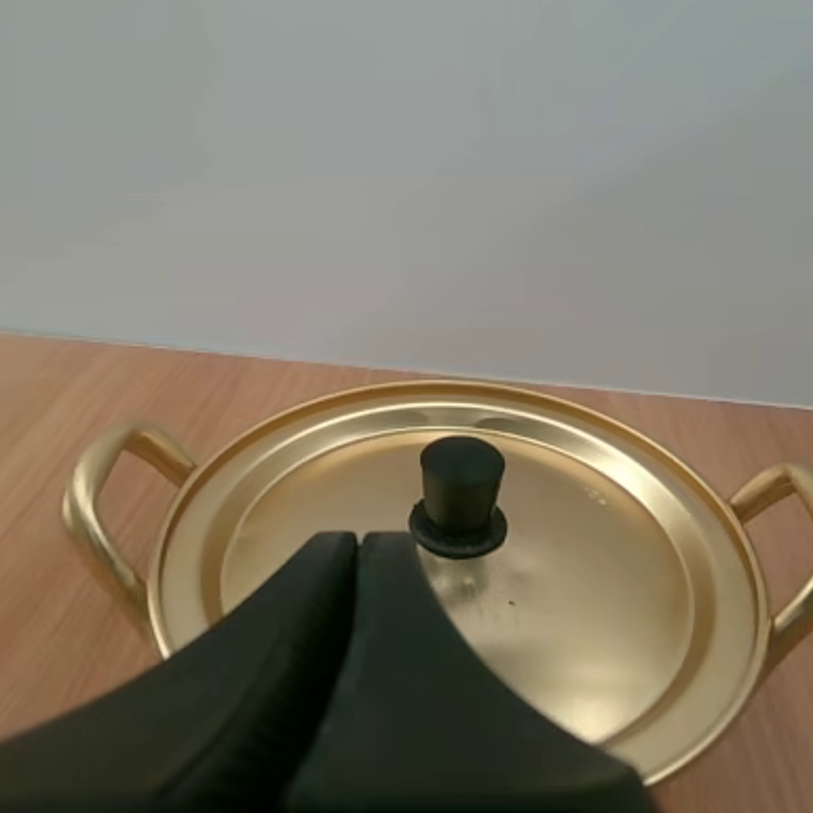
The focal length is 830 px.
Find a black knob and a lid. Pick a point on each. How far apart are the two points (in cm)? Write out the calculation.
Black knob: at (459, 520), depth ≈ 21.8 cm
Lid: at (617, 604), depth ≈ 21.7 cm
Offset in the image plane ≈ 4.7 cm
Depth offset = 21.8 - 21.7 = 0.1 cm
Distance = √(offset in the image plane² + depth offset²) = √(4.7² + 0.1²) = 4.7 cm
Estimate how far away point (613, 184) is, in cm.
38.3
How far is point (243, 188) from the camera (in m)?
0.40
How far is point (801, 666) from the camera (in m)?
0.29
